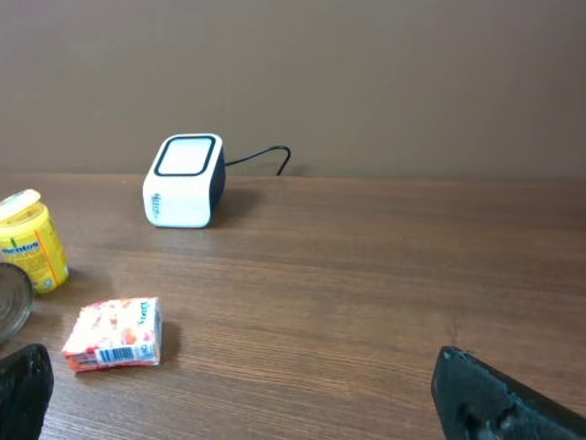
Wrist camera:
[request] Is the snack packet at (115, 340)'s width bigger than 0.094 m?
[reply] No.
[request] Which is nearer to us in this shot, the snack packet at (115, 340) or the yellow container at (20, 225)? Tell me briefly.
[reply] The snack packet is in front.
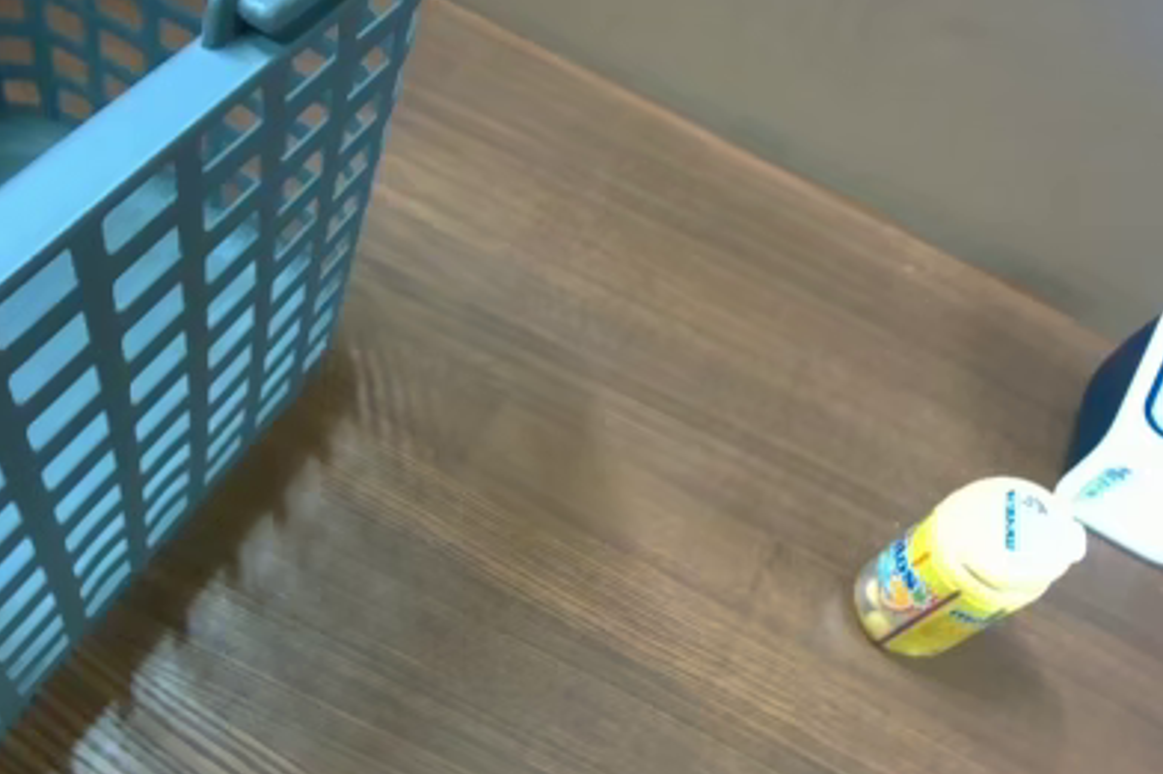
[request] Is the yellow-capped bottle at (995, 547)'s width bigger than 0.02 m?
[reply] Yes.
